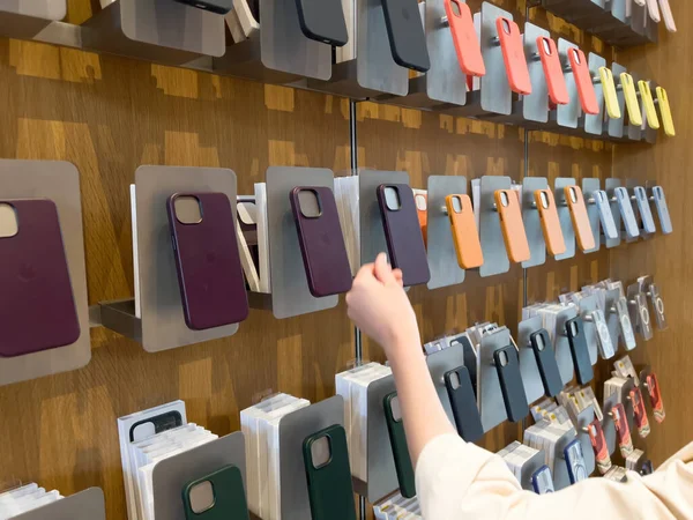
- Let me know the depth of the tan phone case at x=512, y=225. Report lengths in metres.
= 1.45
- In this photo, does the dark green phone case at x=400, y=448 lie less than 0.65 metres from the point the shot was taken from?
= no
- Estimate the distance from the camera to the yellow phone case at x=631, y=99. Report lengths in metres.
= 1.85
- How far off is the yellow phone case at x=631, y=99 from the dark green phone case at x=400, y=448 in metres?
= 1.09
- Find the distance between the spot at pixel x=38, y=133 and the camera. Report lengths in metres.
= 1.01
